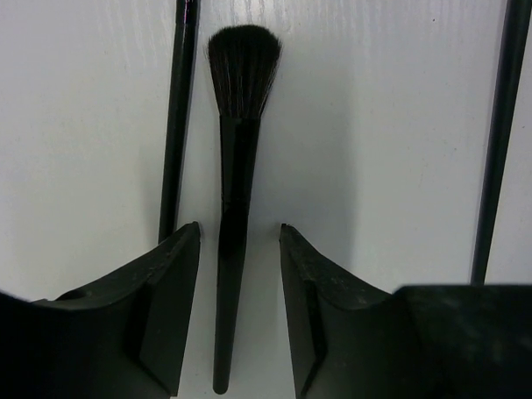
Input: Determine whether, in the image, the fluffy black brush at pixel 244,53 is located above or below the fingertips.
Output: above
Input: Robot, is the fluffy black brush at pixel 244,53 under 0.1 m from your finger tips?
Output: yes
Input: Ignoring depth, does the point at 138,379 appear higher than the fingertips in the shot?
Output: no
